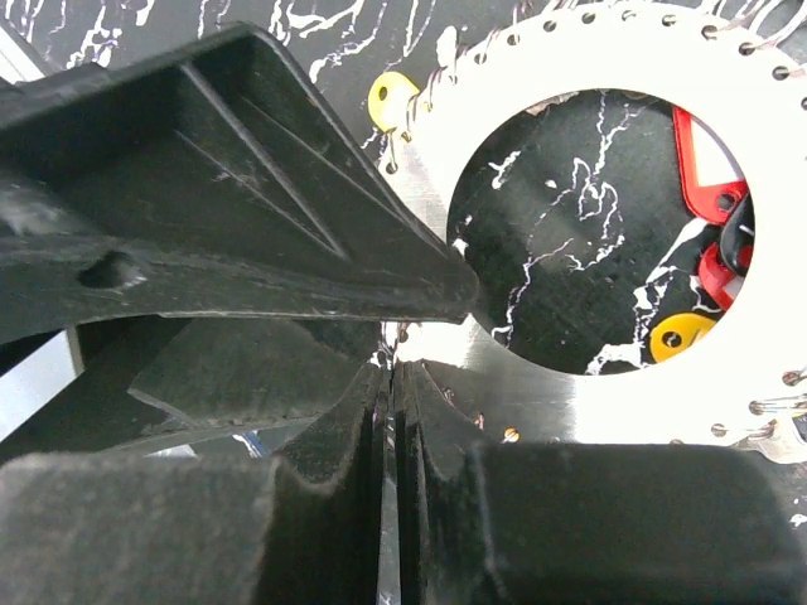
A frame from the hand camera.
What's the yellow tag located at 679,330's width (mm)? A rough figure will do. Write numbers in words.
Eleven millimetres.
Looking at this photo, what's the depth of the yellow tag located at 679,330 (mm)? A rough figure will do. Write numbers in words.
One hundred sixty-four millimetres.
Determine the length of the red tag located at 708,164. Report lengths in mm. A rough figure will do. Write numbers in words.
Thirty-eight millimetres.
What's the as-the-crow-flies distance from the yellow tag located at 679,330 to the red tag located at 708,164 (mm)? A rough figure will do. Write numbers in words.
Fifty-three millimetres.
